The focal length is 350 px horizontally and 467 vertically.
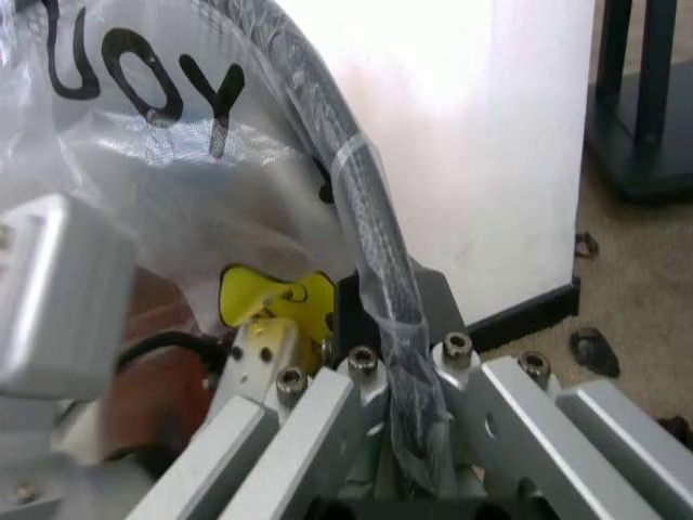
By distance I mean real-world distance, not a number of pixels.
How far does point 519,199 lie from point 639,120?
1.413 ft

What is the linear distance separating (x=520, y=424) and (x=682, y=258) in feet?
2.444

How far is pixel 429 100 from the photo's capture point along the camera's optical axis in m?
0.409

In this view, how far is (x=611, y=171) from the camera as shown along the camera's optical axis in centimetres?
67.2

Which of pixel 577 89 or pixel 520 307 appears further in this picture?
pixel 520 307

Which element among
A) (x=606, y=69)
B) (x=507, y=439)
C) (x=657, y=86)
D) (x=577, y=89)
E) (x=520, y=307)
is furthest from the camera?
(x=606, y=69)

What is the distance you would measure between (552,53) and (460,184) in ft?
0.497

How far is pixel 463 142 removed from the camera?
0.434m

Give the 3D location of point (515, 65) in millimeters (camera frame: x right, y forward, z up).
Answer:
(203, 407, 174)

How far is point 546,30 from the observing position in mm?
398

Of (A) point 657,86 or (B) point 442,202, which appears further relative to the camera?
(A) point 657,86

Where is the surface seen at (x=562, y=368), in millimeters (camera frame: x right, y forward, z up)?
(327, 517, -118)

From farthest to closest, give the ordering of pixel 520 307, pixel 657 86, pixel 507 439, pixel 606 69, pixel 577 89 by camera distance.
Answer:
pixel 606 69, pixel 657 86, pixel 520 307, pixel 577 89, pixel 507 439

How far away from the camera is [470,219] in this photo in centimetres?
47.8

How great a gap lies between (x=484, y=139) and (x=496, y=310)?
21.6cm

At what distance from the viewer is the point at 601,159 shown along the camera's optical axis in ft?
2.309

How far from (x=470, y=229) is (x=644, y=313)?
12.34 inches

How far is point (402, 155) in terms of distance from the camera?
43.0 centimetres

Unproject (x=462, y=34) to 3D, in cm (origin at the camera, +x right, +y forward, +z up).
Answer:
(13.4, 38.6, 19.1)

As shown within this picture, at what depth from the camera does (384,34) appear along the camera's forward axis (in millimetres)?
375

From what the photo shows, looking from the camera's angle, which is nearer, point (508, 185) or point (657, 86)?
point (508, 185)

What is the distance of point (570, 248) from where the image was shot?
0.525 metres

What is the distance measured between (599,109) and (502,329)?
551 mm
